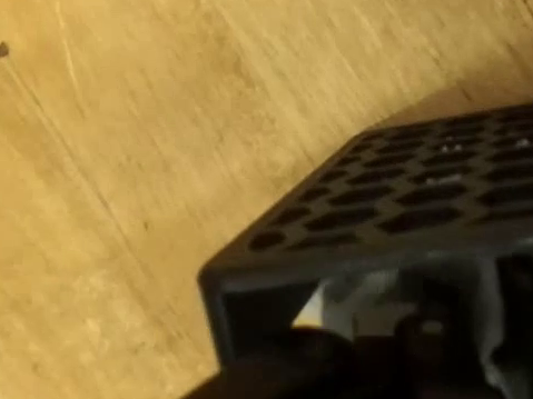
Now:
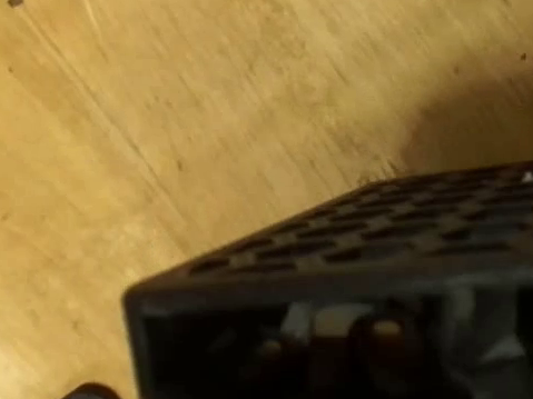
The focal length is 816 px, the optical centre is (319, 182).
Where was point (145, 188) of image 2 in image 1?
[111, 243]
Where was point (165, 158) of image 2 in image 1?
[132, 216]
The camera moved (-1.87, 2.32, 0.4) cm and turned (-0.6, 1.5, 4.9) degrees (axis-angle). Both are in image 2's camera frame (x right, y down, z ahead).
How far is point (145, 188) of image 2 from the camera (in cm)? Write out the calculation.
Same point in image 1: (111, 243)
Lens distortion: small
Without the rotation = (111, 243) rotated by (0.6, -1.5, -4.9) degrees = (94, 253)
Parallax in y = 253 - 188 = 65 px
Pixels from centre = 253 - 182 = 71 px
Depth = (focal length * move down - pixels from centre * move ahead) / parallax = (816 * 2.32 - 71 * 0.4) / 65 = (1893.12 - 28.4) / 65 = 1864.72 / 65 = 28.7 cm
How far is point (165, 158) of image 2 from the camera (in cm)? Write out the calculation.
Same point in image 1: (132, 216)
Lens distortion: small
Without the rotation = (132, 216) rotated by (0.6, -1.5, -4.9) degrees = (113, 224)
Parallax in y = 224 - 158 = 66 px
Pixels from centre = 224 - 182 = 42 px
Depth = (focal length * move down - pixels from centre * move ahead) / parallax = (816 * 2.32 - 42 * 0.4) / 66 = (1893.12 - 16.8) / 66 = 1876.32 / 66 = 28.4 cm
